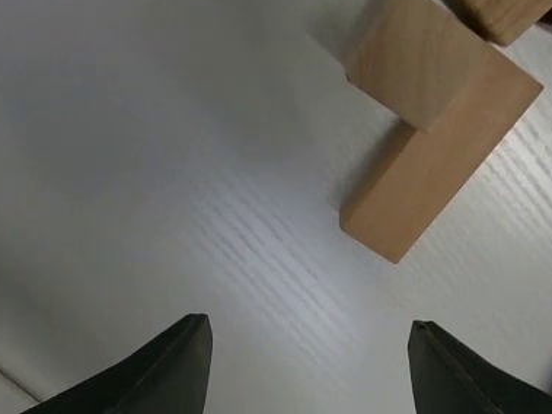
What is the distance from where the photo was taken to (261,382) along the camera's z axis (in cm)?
23.5

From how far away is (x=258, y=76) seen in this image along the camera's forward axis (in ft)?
0.62

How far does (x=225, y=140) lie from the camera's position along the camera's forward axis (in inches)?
7.82

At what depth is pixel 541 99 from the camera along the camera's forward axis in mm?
186

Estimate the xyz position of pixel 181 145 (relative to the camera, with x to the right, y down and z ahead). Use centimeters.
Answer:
(-3.2, -2.1, 20.0)

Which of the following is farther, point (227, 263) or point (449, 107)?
point (227, 263)

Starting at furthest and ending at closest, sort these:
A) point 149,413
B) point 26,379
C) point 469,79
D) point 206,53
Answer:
point 26,379
point 206,53
point 469,79
point 149,413

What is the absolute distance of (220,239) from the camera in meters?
0.21

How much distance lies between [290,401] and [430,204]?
10.7 centimetres

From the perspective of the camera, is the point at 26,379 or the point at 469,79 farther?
the point at 26,379

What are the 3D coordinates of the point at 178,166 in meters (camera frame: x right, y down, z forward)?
(-0.034, -0.014, 0.203)

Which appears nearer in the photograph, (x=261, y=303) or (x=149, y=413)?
(x=149, y=413)

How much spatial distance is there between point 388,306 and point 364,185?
53 millimetres

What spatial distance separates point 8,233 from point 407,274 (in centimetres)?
14.8

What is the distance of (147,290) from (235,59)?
0.09 metres

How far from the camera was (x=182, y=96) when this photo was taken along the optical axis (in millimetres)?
194

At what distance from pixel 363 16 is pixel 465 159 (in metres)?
0.06

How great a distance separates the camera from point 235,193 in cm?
20.5

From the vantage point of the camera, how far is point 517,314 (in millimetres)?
215

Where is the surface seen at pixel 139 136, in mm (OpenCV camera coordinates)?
(-46, -24, 200)

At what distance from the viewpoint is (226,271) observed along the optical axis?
8.53 inches

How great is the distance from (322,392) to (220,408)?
44 mm

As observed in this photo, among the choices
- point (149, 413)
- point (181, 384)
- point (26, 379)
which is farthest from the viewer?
point (26, 379)
